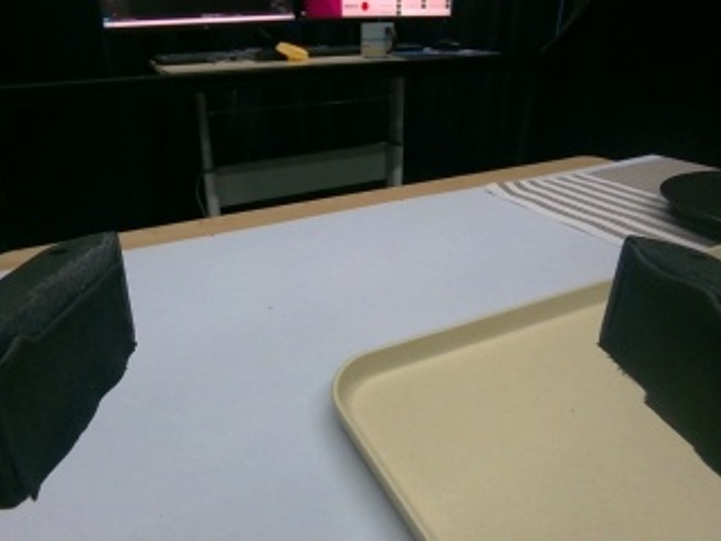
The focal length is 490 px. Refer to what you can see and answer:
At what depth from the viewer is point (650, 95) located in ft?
3.488

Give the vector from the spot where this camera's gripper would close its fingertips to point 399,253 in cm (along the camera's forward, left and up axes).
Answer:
(30.1, -2.9, 1.6)

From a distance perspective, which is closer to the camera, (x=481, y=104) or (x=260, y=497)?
(x=260, y=497)

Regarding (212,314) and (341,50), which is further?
(341,50)

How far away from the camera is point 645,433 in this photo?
0.228 metres

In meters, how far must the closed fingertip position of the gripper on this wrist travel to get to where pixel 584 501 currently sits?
0.148

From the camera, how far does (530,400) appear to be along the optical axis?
0.248m

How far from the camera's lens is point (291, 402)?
24.7 centimetres

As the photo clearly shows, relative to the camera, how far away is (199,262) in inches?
15.47

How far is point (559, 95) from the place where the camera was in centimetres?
138.8

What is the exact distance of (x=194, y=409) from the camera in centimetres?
24.1

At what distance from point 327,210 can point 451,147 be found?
157.5 centimetres

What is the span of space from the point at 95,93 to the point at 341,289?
3.227ft

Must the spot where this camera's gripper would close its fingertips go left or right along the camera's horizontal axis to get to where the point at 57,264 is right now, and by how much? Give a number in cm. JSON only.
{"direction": "left", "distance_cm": 5.0}

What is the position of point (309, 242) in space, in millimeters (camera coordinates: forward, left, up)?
(432, 45, 25)

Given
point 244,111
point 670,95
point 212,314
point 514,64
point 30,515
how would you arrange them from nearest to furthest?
1. point 30,515
2. point 212,314
3. point 670,95
4. point 514,64
5. point 244,111

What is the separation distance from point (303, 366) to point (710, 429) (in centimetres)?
22.0

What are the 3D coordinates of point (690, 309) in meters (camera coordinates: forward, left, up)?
(0.075, -0.049, -0.006)

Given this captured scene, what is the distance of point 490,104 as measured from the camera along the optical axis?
1.950 meters

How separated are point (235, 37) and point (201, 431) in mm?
1559

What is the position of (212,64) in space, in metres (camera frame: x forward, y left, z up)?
(1.356, 0.418, 0.583)

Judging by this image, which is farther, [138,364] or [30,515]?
[138,364]

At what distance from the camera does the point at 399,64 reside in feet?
4.479

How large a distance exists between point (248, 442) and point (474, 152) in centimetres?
194.5

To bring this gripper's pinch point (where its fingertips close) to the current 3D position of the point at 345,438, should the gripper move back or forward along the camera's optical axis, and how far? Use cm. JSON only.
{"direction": "forward", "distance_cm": 11.4}

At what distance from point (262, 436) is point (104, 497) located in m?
0.069

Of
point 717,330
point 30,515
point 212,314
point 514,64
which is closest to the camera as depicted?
point 717,330
